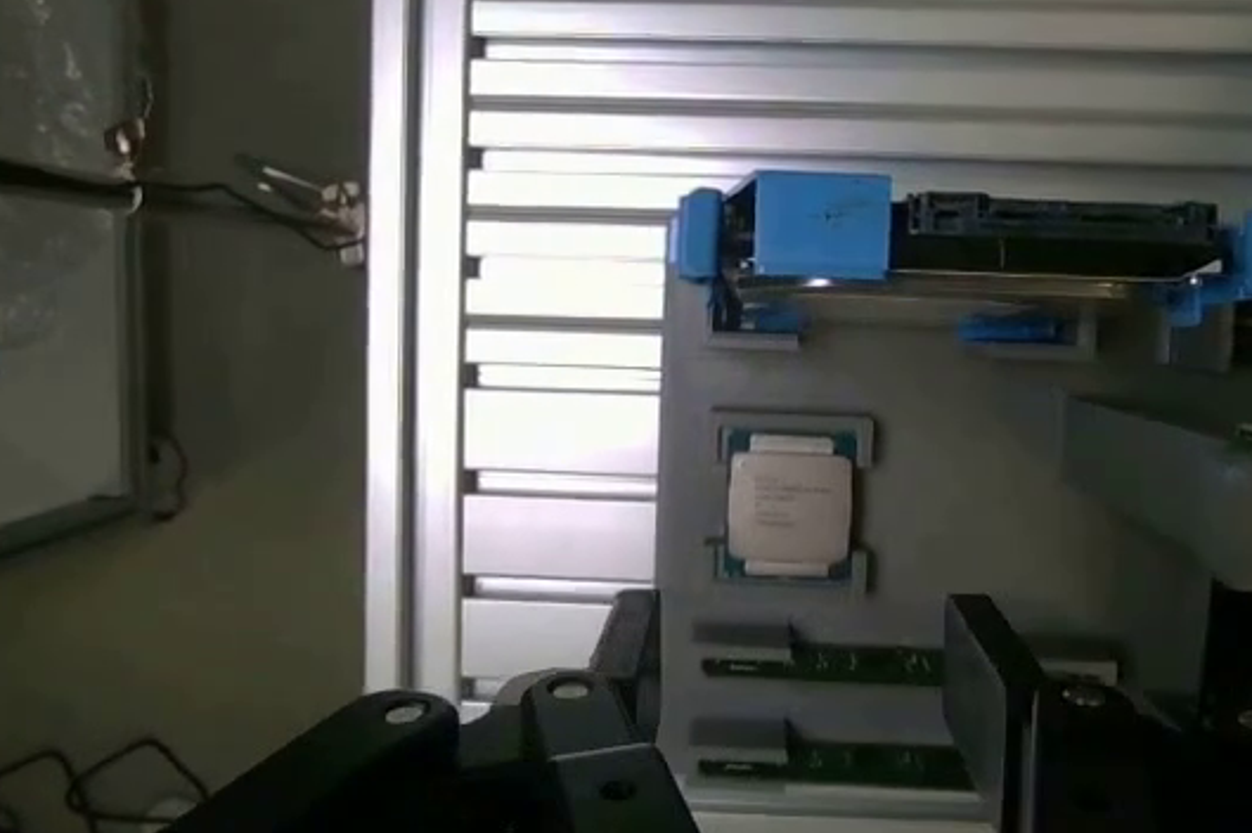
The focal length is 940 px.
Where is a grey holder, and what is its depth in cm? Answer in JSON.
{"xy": [964, 429], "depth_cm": 33.1}
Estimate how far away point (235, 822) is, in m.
0.076
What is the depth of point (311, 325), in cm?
116.4
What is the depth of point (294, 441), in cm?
117.5
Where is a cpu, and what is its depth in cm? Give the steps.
Position in the image: (791, 500)
Opposite edges: (787, 575), (793, 435)
Apparent size = sqrt((793 - 787)^2 + (575 - 435)^2) = 140 px
Physical size ≈ 4.8 cm
Distance from the camera = focal length * physical size / apparent size = 940 * 4.8 / 140 = 32.2 cm
